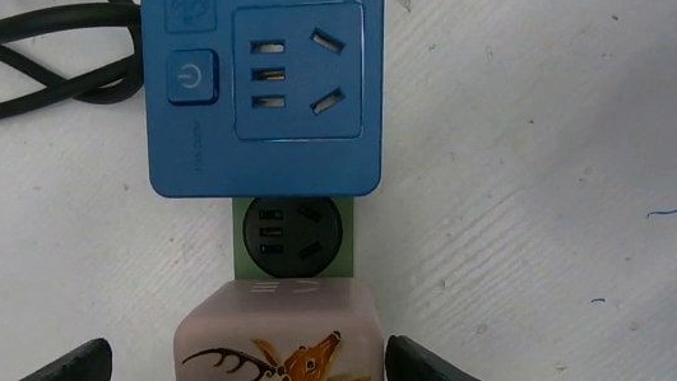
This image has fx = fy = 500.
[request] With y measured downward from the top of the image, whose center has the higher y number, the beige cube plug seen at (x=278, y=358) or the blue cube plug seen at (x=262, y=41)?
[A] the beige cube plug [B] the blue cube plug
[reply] [A] the beige cube plug
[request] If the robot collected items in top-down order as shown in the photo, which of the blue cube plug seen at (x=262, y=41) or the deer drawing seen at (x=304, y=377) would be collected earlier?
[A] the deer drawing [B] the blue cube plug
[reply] [B] the blue cube plug
